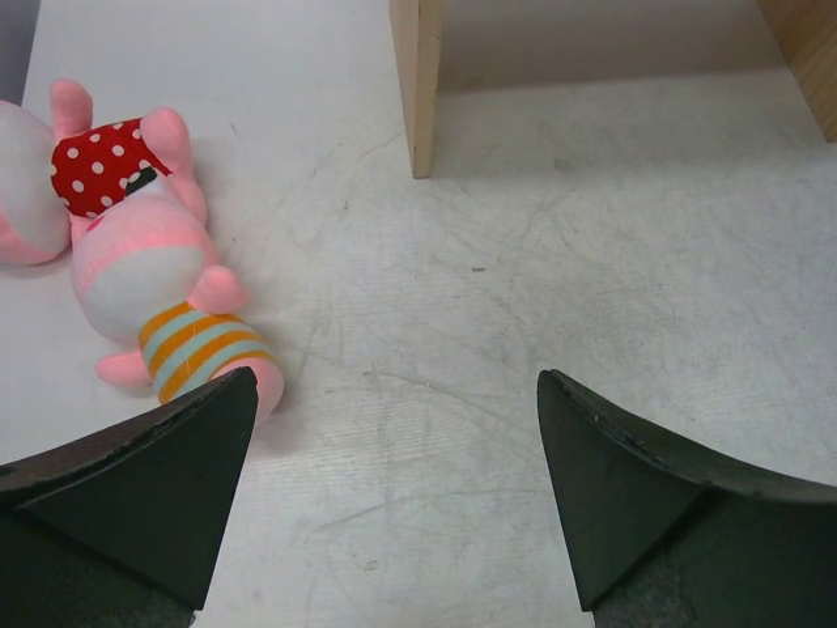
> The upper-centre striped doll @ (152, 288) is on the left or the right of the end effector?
left
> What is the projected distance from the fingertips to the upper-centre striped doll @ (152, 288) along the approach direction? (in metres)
0.130 m
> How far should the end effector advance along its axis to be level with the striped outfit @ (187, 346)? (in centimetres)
10.2 cm
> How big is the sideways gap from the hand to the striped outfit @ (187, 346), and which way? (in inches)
5.3 in left
